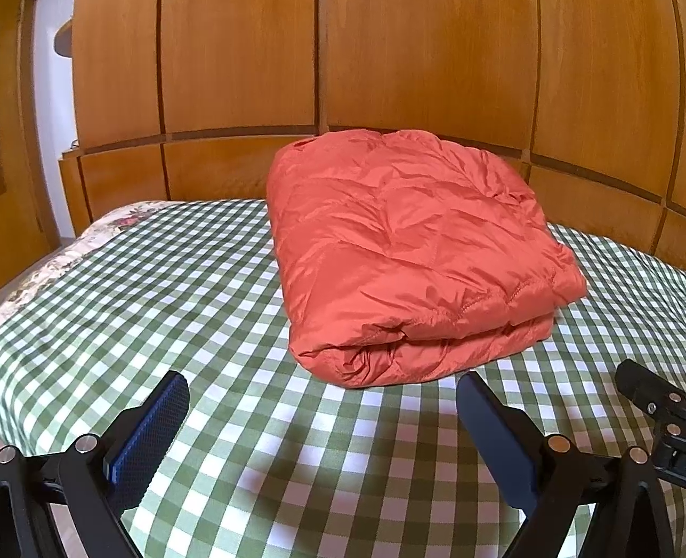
Q1. What's the range from the camera to the wooden panelled wall at [378, 35] in inches? Return JSON.
A1. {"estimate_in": 14.4}

Q2. What margin of depth does the bed at [153, 269] have over pixel [380, 461] in inches? Return JSON.
A2. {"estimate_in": 5.8}

Q3. Which is nearer in depth, pixel [453, 381] or pixel [184, 111]? Return JSON.
A3. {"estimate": "pixel [453, 381]"}

